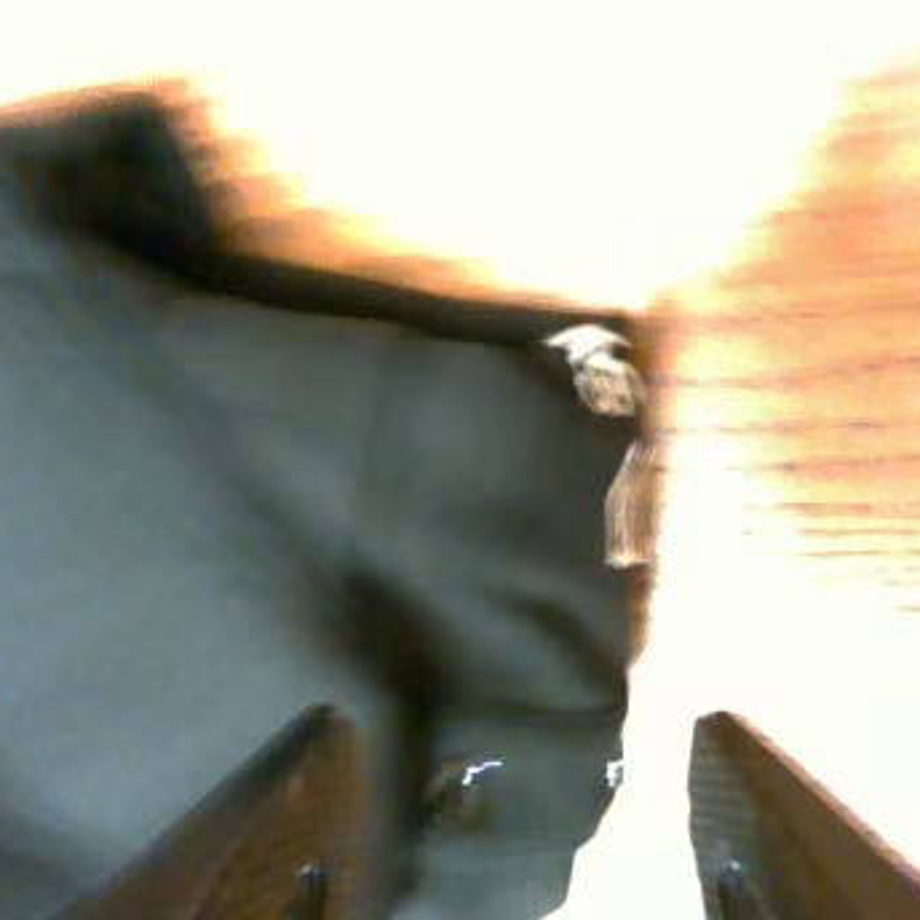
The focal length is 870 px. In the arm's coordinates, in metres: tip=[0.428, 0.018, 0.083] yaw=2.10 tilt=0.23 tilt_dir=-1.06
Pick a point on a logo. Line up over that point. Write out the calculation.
Logo: at (600, 367)
Going straight down, the gripper lands at: (618, 441)
Gap right in the image ≈ -0.005 m
Gap up in the image ≈ 0.013 m
Image right, in the arm's axes = (cos(yaw), sin(yaw)) = (cos(2.10), sin(2.10)) = (-0.505, 0.863)
Image up, in the arm's axes = (-sin(yaw), cos(yaw)) = (-0.863, -0.505)
Move = gap right × image right + gap up × image up = -0.005 × (-0.505, 0.863) + 0.013 × (-0.863, -0.505) = (-0.009, -0.011) m
New position = tip + move = (0.428, 0.018) + (-0.009, -0.011) = (0.419, 0.007) m
Distance to move = √((-0.009)² + (-0.011)²) = 0.014 m
Lined up before the move (within 0.02 m)? 0.014 < 0.02, so yes
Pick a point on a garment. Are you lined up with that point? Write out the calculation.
Garment: at (129, 496)
Going straight down, the gripper lands at: (618, 441)
Gap right in the image ≈ -0.089 m
Gap up in the image ≈ -0.007 m
Image right, in the arm's axes = (cos(yaw), sin(yaw)) = (cos(2.10), sin(2.10)) = (-0.505, 0.863)
Image up, in the arm's axes = (-sin(yaw), cos(yaw)) = (-0.863, -0.505)
Move = gap right × image right + gap up × image up = -0.089 × (-0.505, 0.863) + (-0.007) × (-0.863, -0.505) = (0.051, -0.073) m
New position = tip + move = (0.428, 0.018) + (0.051, -0.073) = (0.479, -0.055) m
Distance to move = √(0.051² + (-0.073)²) = 0.089 m
Lined up (within 0.02 m)? 0.089 ≥ 0.02, so no
